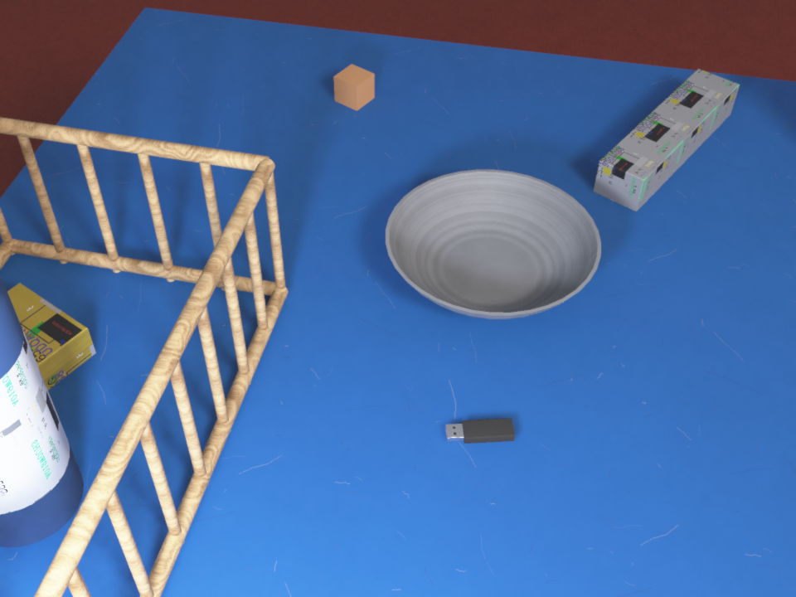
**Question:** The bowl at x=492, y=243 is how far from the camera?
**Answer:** 81.7 cm

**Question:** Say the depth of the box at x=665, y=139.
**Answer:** 86.8 cm

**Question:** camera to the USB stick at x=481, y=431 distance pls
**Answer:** 67.5 cm

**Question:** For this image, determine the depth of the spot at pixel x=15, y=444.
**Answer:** 55.5 cm

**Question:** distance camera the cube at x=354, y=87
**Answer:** 93.8 cm

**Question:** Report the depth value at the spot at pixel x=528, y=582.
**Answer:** 60.3 cm

